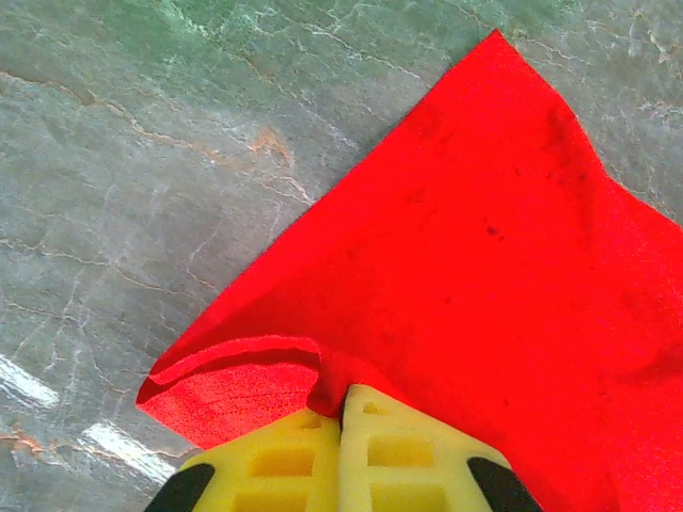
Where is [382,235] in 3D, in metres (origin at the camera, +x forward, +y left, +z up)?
(0.200, -0.022, 0.010)

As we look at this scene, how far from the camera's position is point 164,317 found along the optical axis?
17.0 centimetres

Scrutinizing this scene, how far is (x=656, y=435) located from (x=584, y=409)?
0.05 meters

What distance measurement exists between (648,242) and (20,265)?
0.993 ft

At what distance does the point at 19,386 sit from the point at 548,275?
0.799ft

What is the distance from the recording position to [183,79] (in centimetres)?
16.6

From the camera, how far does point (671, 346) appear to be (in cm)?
23.7

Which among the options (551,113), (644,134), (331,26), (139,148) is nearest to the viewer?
(139,148)

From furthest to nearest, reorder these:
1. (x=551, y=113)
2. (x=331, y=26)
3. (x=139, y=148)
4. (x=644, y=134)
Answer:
(x=644, y=134), (x=551, y=113), (x=331, y=26), (x=139, y=148)

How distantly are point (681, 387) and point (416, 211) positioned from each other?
190mm

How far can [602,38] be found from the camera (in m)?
0.23

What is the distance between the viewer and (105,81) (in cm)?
15.8

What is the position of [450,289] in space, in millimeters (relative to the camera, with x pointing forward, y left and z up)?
(209, -57, -16)

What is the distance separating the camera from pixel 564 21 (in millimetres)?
226

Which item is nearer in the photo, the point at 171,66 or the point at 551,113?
the point at 171,66

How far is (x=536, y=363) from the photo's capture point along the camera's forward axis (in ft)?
0.73

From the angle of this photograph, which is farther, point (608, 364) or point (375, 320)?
point (608, 364)

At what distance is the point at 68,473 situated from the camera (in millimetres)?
161

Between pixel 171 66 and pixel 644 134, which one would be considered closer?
pixel 171 66

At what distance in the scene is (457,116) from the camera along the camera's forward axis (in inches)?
8.14

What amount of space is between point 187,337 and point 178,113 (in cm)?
9.1

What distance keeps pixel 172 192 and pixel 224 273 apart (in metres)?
0.04

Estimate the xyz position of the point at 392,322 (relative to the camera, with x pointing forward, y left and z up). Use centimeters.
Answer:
(20.0, -2.7, -3.1)
